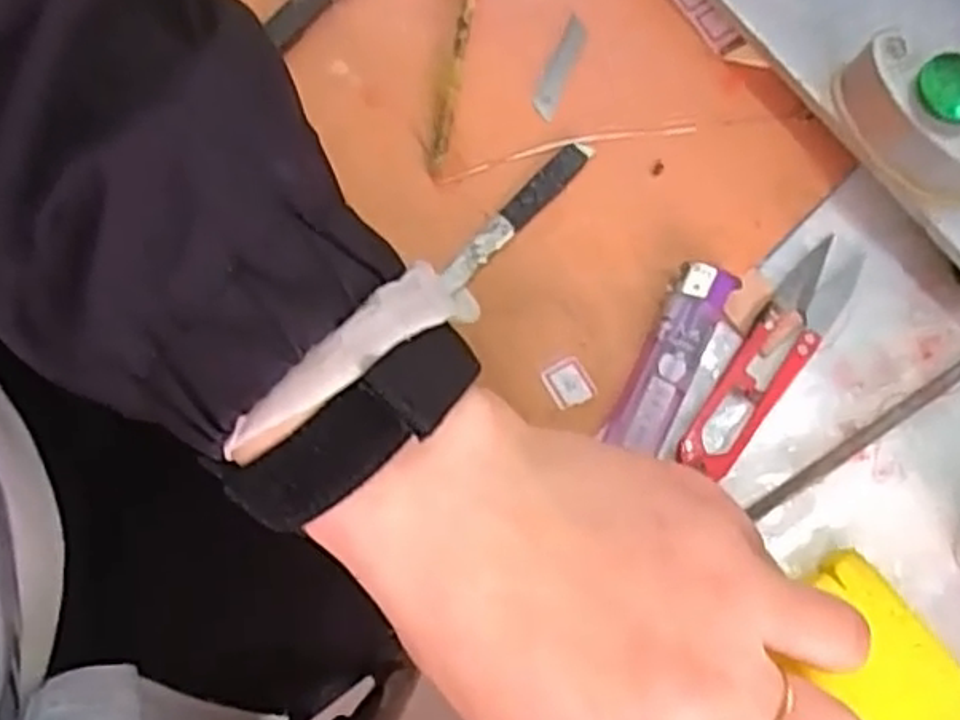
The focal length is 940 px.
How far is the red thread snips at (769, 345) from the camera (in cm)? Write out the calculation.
Endpoints: (849, 248), (695, 471)
True size ≈ 9.3 cm
Size in the image = sqrt((849 - 695)^2 + (471 - 248)^2) = 271 px
Distance from the camera = focal length * true size / size in the image = 940 * 9.3 / 271 = 32.3 cm
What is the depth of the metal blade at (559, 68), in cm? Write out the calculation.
Endpoints: (582, 20), (538, 115)
True size ≈ 3.9 cm
Size in the image = sqrt((582 - 538)^2 + (115 - 20)^2) = 105 px
Distance from the camera = focal length * true size / size in the image = 940 * 3.9 / 105 = 34.9 cm
